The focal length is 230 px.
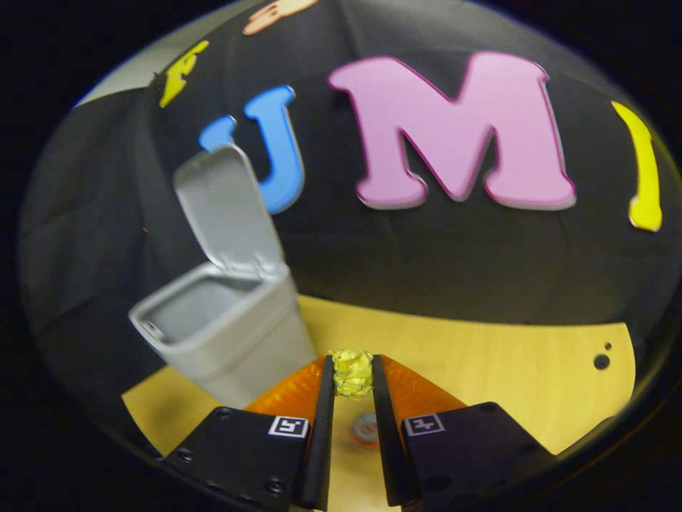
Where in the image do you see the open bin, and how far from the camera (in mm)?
(229, 334), 180 mm

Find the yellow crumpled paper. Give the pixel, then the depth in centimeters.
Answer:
[353,372], 11.3 centimeters

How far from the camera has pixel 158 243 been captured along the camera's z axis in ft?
2.145

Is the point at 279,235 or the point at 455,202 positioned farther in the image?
the point at 279,235

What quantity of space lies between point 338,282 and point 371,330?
6.36 inches

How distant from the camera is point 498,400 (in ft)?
0.805

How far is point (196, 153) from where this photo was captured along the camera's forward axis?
49.9cm

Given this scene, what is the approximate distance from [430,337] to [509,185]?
392 mm

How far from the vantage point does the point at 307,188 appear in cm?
44.8

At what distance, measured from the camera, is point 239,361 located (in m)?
0.187

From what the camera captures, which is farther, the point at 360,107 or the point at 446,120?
the point at 360,107

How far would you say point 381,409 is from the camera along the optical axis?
0.237 feet

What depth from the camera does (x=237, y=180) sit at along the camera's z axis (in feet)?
0.857

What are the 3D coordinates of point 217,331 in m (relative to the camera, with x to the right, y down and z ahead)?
(-0.111, 0.075, 0.170)

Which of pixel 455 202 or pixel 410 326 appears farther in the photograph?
pixel 410 326

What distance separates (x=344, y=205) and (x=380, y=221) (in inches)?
3.12

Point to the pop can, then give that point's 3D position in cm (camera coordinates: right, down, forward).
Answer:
(365,429), at (3.9, 32.9, 27.2)

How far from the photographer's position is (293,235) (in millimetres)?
535

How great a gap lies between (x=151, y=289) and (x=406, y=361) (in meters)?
0.917

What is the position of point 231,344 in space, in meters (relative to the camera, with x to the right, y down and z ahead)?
(-0.104, 0.093, 0.181)

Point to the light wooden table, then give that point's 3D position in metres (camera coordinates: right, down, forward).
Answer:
(492, 370), at (0.296, 0.250, 0.316)
